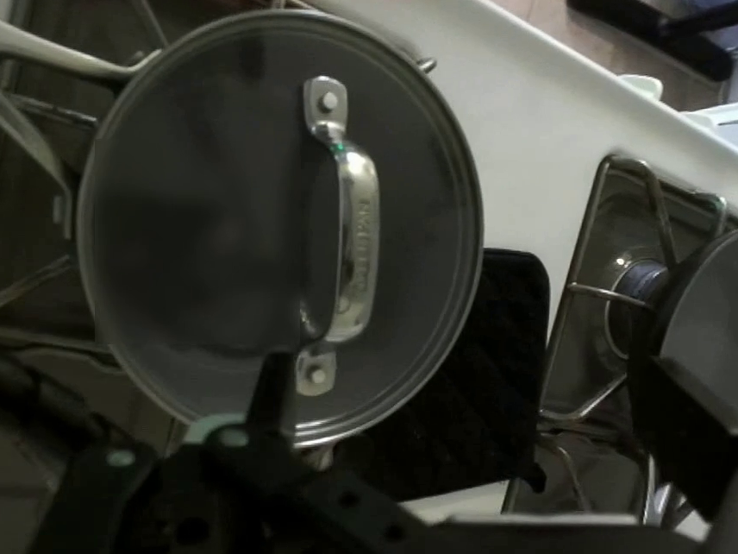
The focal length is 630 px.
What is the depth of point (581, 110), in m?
0.460
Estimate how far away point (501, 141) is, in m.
0.433
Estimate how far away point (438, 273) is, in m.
0.287
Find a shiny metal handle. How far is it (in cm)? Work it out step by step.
Location: (325, 92)
Endpoints: (335, 80), (358, 334)
Size in the image = √((358 - 335)² + (334 - 80)²) = 255 px
True size ≈ 9.3 cm
Depth = focal length × true size / size in the image = 630 × 9.3 / 255 = 23.0 cm
